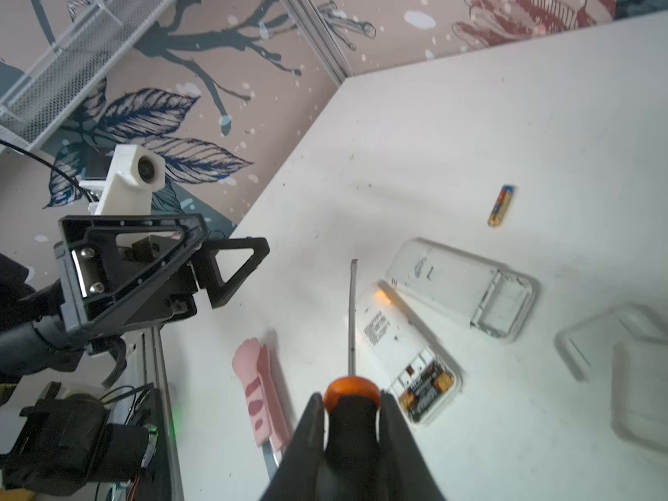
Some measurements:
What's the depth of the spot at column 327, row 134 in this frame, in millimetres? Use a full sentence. The distance between the lens and the spot at column 327, row 134 is 601 millimetres.
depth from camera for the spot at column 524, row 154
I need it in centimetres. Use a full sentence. Seen from the camera, the spot at column 524, row 154 lies at a depth of 28.1 centimetres.
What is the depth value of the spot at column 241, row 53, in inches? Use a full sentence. From the viewpoint of this photo, the spot at column 241, row 53 is 24.4 inches away.
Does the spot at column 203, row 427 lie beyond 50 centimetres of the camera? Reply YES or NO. NO.
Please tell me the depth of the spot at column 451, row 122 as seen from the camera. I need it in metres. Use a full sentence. The distance from the camera to the spot at column 451, row 122 is 0.376 metres.
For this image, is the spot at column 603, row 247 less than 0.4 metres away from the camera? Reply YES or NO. YES.
